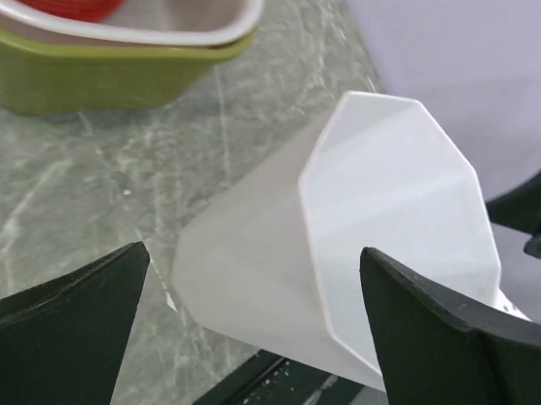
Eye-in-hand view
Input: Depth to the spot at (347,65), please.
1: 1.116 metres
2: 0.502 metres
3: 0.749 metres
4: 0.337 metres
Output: 3
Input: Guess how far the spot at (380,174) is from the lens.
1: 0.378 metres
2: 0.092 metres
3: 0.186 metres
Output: 1
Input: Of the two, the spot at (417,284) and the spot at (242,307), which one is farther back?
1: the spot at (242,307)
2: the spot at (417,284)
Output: 1
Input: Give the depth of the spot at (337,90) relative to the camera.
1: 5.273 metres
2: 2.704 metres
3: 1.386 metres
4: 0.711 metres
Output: 4
